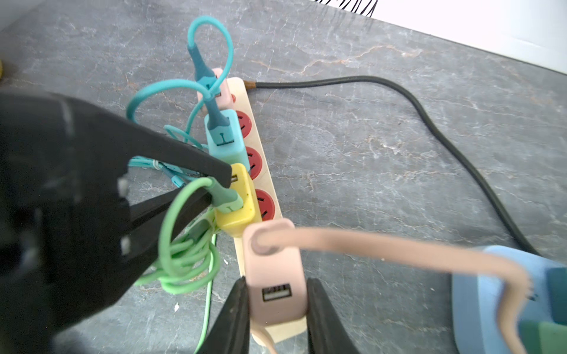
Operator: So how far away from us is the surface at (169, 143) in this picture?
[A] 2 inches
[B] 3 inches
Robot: B
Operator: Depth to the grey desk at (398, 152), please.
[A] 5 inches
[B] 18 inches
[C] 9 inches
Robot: C
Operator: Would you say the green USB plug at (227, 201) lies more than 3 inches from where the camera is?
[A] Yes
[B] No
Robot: A
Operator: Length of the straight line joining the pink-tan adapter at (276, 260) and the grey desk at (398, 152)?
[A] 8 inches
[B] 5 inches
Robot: A
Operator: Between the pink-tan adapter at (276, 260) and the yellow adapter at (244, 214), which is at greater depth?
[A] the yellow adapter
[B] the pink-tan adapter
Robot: A
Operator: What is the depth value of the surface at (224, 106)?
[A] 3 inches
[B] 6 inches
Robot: B
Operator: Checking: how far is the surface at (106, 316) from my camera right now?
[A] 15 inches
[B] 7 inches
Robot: B
